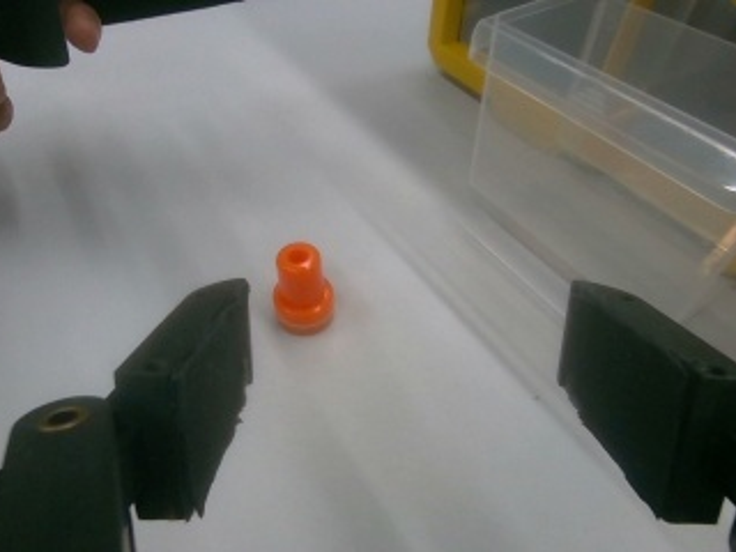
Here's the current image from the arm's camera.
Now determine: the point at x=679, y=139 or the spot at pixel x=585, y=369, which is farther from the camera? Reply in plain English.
Farther: the point at x=679, y=139
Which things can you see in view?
Orange piece, clear container, yellow-framed object, dark object, part of a hand, gripper fingers
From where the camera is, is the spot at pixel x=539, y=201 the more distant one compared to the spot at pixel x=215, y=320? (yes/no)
Yes
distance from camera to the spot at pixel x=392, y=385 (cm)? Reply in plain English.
It's about 20.0 cm away.
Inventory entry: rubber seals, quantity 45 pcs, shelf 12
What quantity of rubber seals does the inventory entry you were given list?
45 pcs
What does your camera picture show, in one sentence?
It shows a small orange plastic-looking piece standing on a pale surface between two dark gripper fingers, with a clear container off to the right.
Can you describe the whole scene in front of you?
A small orange piece with a narrow top and a wider base stands on a pale surface between my two dark gripper fingers. To the right is a clear plastic container, with something yellow-framed behind it. At the top left, part of a hand can be seen next to a dark object.
